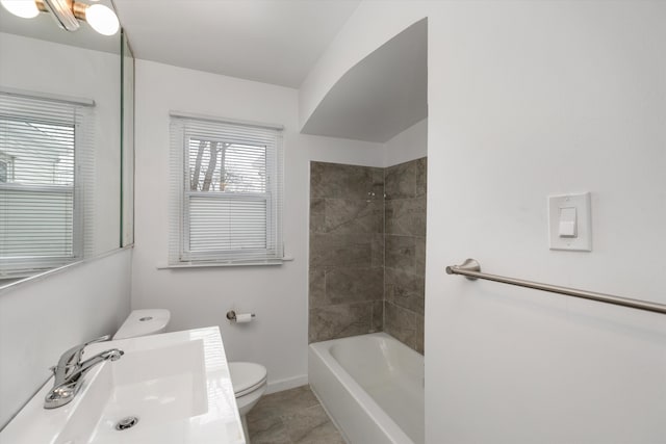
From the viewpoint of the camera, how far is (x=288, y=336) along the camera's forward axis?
7.88 ft

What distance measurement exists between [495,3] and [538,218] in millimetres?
630

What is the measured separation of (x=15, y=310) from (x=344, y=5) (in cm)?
179

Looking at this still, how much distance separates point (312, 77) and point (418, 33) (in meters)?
1.07

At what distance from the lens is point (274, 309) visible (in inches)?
92.6

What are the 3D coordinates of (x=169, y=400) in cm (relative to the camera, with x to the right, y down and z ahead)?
(-55, 60, 98)

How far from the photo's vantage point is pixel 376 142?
8.93ft

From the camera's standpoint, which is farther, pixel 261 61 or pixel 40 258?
pixel 261 61

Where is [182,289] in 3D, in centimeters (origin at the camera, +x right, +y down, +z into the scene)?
(-108, 49, 209)

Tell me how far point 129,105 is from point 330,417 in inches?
97.4

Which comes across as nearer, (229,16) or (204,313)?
(229,16)

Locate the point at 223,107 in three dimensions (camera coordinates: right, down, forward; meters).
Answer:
(-0.83, -0.87, 2.22)

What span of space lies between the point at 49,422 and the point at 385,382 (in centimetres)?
216

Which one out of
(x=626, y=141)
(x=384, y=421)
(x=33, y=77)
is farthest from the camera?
(x=384, y=421)

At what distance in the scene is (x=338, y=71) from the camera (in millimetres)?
1726

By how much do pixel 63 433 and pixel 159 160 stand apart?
1747 millimetres

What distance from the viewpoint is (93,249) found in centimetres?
122

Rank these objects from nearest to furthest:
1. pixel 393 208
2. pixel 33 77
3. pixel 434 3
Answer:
pixel 33 77 → pixel 434 3 → pixel 393 208

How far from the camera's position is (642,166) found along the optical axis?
56 cm

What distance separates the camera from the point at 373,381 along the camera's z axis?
7.79ft

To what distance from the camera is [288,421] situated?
200cm

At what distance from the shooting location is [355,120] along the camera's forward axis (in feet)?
7.32
